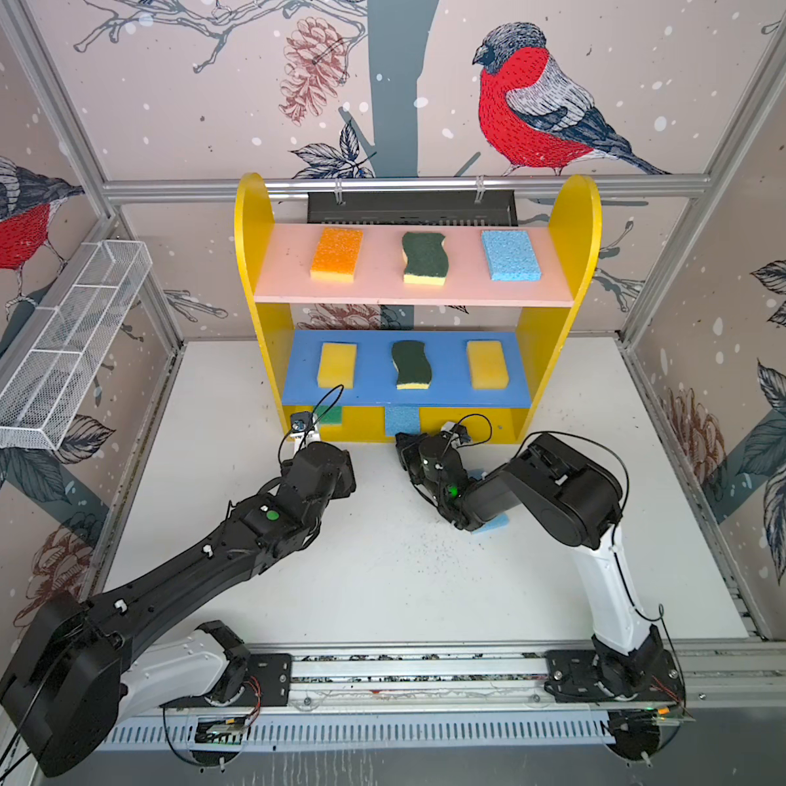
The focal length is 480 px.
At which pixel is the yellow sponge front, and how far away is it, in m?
(489, 367), 0.962 m
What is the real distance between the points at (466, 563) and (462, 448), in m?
0.217
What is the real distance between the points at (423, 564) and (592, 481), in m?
0.396
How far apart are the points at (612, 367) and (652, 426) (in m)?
0.180
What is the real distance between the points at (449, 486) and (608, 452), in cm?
29.8
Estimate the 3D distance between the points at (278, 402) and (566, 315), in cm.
54.5
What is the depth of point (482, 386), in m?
0.941
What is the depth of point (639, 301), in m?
1.187
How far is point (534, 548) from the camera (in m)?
0.887
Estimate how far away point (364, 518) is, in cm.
92.3
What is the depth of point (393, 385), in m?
0.945
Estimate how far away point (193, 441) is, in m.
1.045
